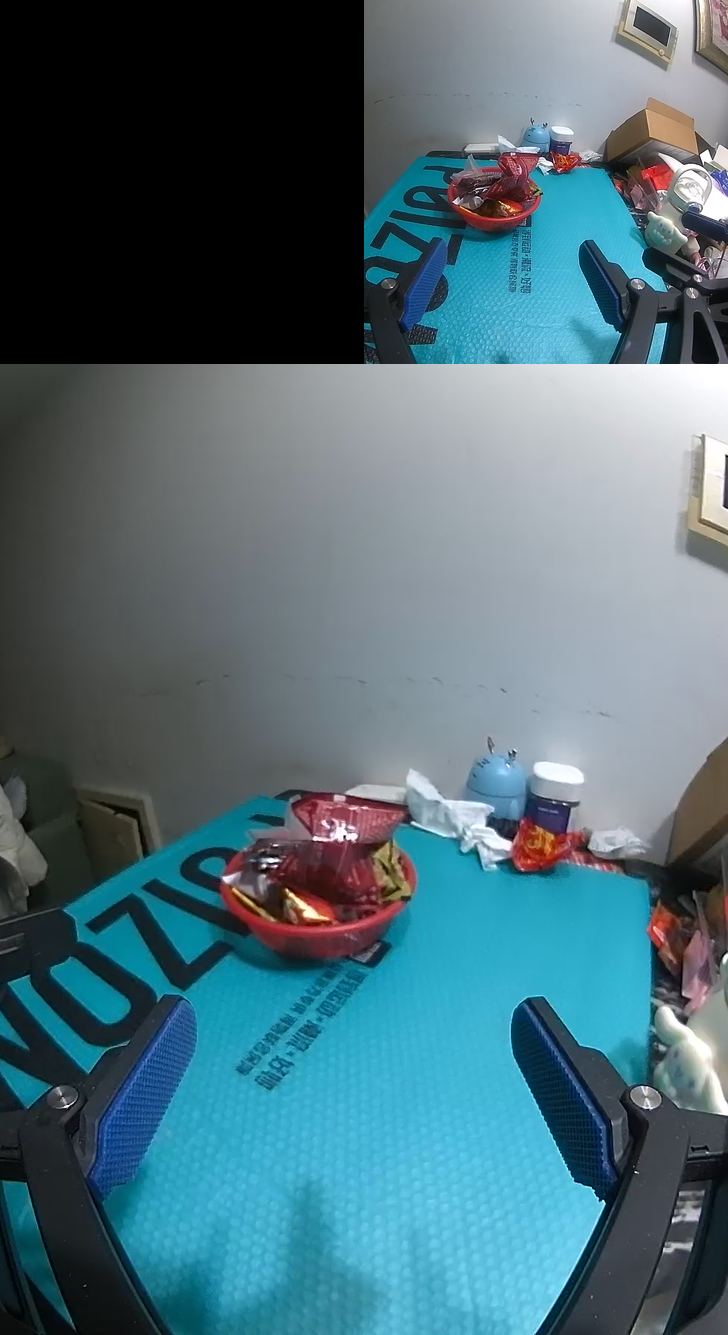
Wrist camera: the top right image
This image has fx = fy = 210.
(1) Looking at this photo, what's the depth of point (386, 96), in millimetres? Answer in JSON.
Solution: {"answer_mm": 518}
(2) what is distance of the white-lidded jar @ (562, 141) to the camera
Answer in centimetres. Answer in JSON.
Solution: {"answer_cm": 63.7}
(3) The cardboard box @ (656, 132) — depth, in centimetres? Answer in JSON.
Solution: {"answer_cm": 50.0}
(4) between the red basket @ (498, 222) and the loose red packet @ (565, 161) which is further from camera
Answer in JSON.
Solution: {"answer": "loose red packet"}
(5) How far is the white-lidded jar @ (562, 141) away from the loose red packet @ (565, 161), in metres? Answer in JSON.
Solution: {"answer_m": 0.075}
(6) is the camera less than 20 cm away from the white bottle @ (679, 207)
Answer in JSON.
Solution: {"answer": false}
